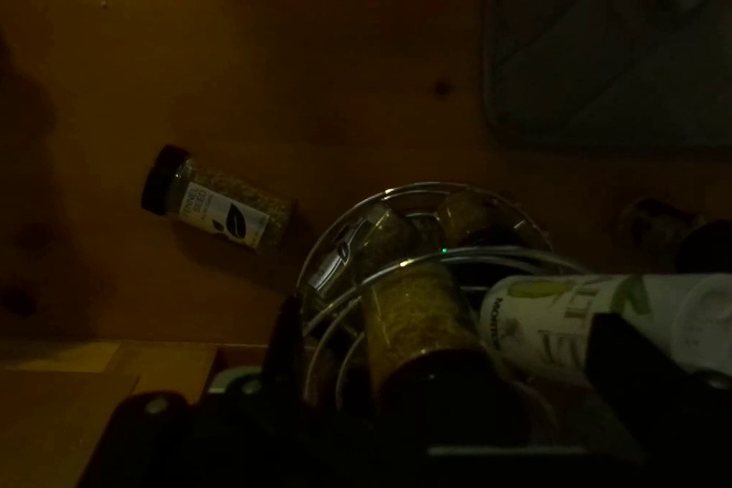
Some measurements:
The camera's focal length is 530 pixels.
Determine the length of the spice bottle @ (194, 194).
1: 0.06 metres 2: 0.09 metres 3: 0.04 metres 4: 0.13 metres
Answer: 2
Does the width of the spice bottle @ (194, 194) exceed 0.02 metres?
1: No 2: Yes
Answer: 2
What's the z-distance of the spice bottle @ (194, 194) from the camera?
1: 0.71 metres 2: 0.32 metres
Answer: 2
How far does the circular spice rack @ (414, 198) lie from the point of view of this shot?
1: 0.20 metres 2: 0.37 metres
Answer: 2
